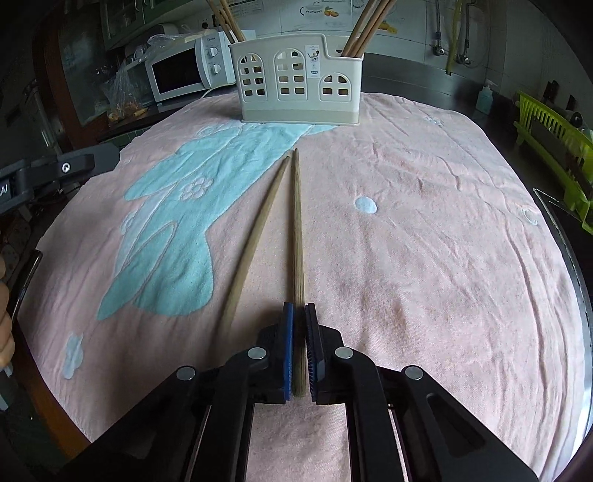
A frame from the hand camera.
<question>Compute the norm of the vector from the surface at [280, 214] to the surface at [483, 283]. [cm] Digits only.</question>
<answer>17.3</answer>
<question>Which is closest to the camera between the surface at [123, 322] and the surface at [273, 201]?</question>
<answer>surface at [123, 322]</answer>
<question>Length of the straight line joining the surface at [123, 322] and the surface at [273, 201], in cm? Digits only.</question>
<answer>16.1</answer>
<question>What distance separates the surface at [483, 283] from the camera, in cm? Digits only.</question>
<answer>12.8</answer>
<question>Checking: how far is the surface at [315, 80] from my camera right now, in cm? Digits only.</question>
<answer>25.1</answer>
